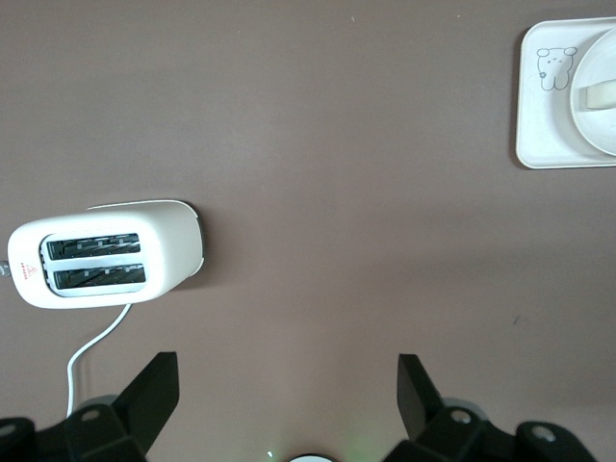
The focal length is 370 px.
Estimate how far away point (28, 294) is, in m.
0.50
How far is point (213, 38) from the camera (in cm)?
59.3
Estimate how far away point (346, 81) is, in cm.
59.6
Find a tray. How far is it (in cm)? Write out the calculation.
Pixel: (541, 130)
Edges: (565, 20), (565, 167)
Apparent size = 167 - 20 = 147 px
Actual size ~ 22.3 cm
Depth = focal length * actual size / apparent size = 370 * 22.3 / 147 = 56.1 cm
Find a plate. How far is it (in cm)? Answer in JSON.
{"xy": [599, 130], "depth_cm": 59.0}
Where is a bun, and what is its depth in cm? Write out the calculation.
Pixel: (599, 96)
Edges: (601, 82), (601, 109)
Apparent size = 109 - 82 = 27 px
Actual size ~ 4.0 cm
Depth = focal length * actual size / apparent size = 370 * 4.0 / 27 = 54.8 cm
